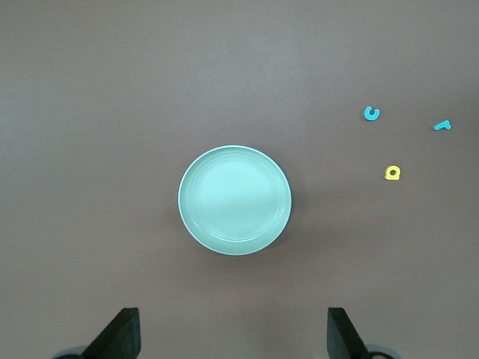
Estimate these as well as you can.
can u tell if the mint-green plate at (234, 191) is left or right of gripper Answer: Left
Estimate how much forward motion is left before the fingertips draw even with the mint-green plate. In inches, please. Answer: 16.3 inches
